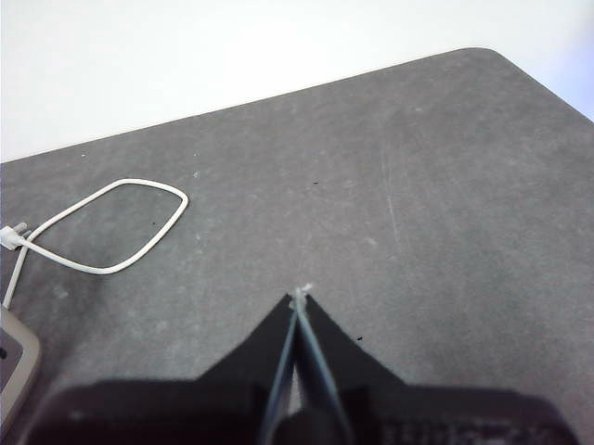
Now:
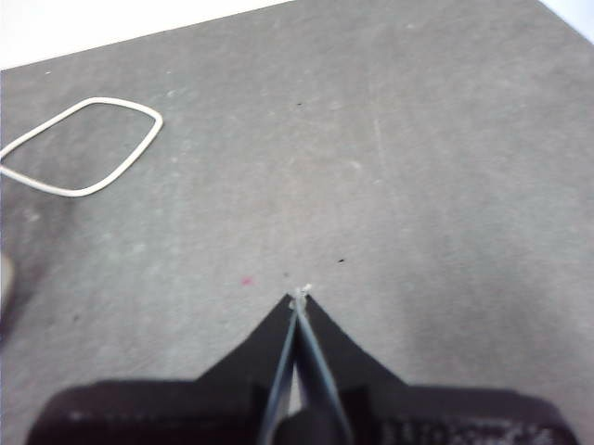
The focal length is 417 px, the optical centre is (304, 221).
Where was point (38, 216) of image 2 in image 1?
[67, 293]
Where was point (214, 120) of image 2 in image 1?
[236, 199]
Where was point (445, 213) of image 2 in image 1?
[460, 290]
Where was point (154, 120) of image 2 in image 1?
[181, 199]
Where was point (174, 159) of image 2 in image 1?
[197, 237]
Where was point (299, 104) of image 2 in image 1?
[315, 183]
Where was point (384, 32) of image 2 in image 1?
[394, 116]
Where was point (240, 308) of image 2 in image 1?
hidden
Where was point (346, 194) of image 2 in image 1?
[362, 270]
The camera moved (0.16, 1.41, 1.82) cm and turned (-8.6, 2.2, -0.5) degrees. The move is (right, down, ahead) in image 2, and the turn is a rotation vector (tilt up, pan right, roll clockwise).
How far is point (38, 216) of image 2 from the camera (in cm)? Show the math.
Match in image 1: (67, 293)
Lens distortion: small
With the camera's turn undone = (67, 293) rotated by (8.6, -2.2, 0.5) degrees = (49, 228)
Disparity in y = 228 − 216 = 12 px
Pixels from centre = 228 − 221 = 7 px
Depth = (focal length × move down − pixels from centre × move ahead) / disparity = (417 × 1.41 − 7 × 1.82) / 12 = (587.97 − 12.74) / 12 = 575.23 / 12 = 47.9 cm
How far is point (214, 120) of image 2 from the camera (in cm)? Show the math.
Match in image 1: (236, 199)
Lens distortion: small
With the camera's turn undone = (236, 199) rotated by (8.6, -2.2, 0.5) degrees = (218, 134)
Disparity in y = 134 − 120 = 14 px
Pixels from centre = 134 − 221 = -87 px
Depth = (focal length × move down − pixels from centre × move ahead) / disparity = (417 × 1.41 − (-87) × 1.82) / 14 = (587.97 − (-158.34)) / 14 = 746.31 / 14 = 53.3 cm
